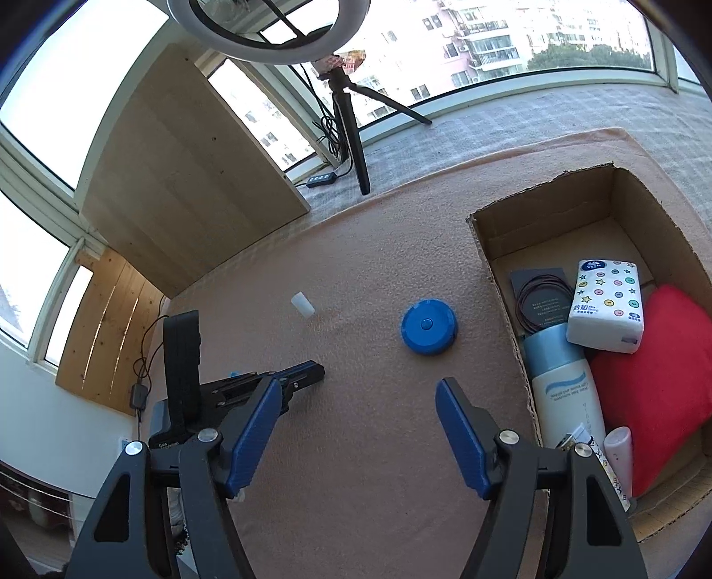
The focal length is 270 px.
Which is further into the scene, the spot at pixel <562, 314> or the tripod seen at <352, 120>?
The tripod seen at <352, 120>.

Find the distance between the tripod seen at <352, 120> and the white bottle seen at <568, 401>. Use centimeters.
40.5 cm.

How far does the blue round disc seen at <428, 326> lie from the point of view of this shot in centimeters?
22.9 cm.

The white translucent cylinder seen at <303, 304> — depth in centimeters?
32.4 cm.

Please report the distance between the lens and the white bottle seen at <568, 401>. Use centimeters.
12.7 cm.

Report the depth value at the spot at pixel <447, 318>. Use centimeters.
22.4 cm.

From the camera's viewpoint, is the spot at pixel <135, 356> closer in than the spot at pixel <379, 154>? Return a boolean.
False

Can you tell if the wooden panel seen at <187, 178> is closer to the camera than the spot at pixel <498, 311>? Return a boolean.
False

